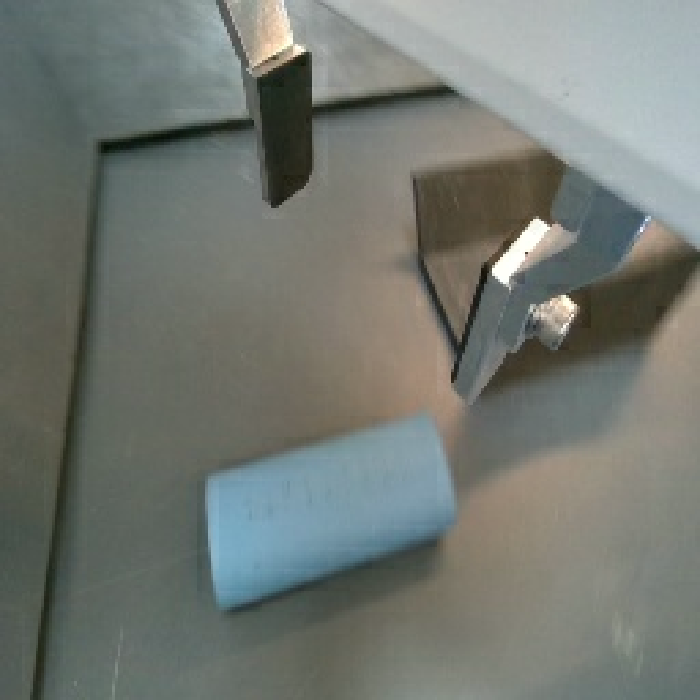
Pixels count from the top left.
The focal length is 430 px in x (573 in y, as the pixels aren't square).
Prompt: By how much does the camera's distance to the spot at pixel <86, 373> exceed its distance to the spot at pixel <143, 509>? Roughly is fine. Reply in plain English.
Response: It's 3 cm deeper.

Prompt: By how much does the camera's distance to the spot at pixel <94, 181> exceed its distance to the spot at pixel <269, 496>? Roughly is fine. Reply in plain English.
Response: It's 13 cm deeper.

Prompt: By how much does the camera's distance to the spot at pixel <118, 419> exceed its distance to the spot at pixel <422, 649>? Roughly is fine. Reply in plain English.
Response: It's 5 cm deeper.

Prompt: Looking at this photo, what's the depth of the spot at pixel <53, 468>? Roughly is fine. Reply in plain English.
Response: Depth: 19 cm.

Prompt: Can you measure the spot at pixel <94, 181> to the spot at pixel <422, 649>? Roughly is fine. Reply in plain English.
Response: Straight line: 31 cm.

